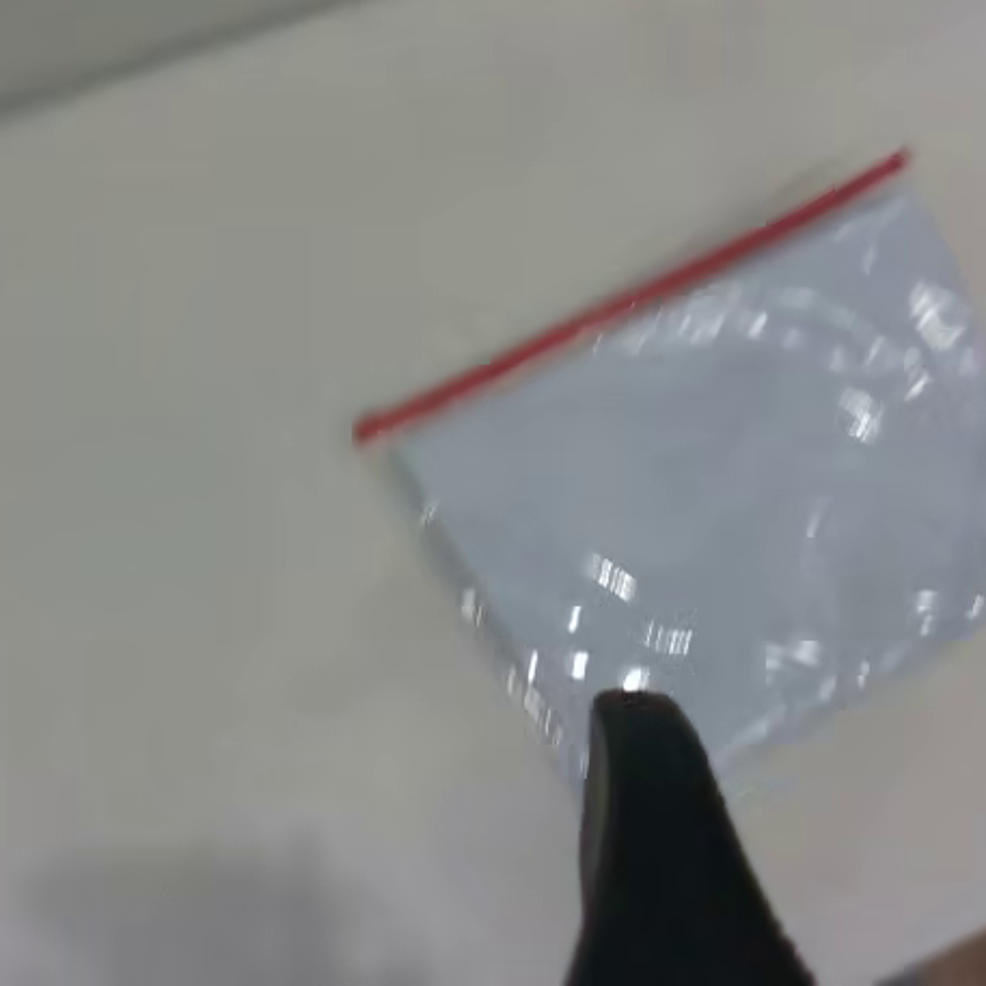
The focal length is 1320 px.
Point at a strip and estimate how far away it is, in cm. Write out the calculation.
Location: (378, 423)
Endpoints: (355, 436), (906, 164)
Size in the image = √((906 - 355)² + (436 - 164)²) = 614 px
Real size ≈ 33.7 cm
Distance = focal length × real size / size in the image = 1320 × 33.7 / 614 = 72.4 cm
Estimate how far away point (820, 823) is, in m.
0.628
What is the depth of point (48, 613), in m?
0.625
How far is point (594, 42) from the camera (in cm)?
73.6
